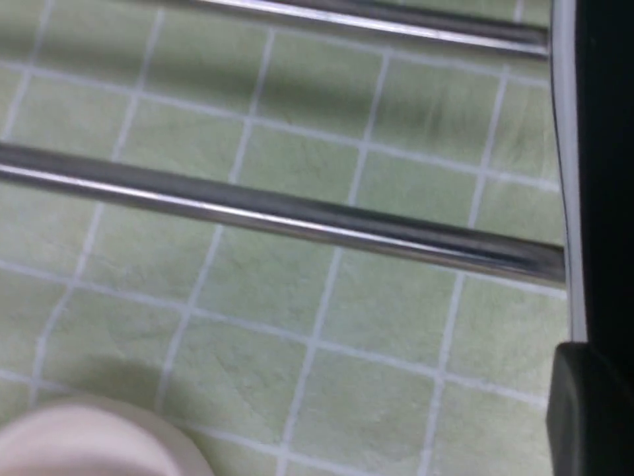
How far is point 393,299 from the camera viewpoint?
0.740 ft

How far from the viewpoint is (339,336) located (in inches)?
8.88

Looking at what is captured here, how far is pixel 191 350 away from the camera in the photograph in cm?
23.2

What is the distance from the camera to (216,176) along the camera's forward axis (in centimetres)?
24.6

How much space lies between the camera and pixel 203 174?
247mm

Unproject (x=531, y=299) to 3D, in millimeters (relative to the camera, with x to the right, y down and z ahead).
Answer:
(80, 23, 218)

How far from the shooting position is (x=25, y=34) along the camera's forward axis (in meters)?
0.269

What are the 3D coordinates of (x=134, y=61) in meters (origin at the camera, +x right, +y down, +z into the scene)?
(-0.076, -0.074, 0.259)

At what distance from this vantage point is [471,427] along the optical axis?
0.212 metres

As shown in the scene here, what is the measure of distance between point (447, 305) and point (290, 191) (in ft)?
0.250

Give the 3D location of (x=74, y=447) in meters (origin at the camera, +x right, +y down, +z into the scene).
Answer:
(-0.079, 0.069, 0.204)

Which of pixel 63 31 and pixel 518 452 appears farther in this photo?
pixel 63 31

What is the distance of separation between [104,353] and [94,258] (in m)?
0.038

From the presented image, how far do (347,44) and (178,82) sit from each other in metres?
0.072

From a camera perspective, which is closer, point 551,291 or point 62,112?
point 551,291

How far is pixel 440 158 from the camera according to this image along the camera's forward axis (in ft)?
0.768

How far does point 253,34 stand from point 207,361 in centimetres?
13.4

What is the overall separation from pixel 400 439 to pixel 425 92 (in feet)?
0.442

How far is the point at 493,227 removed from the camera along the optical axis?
0.740ft

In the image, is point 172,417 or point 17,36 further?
point 17,36

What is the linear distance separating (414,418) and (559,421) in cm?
11.2
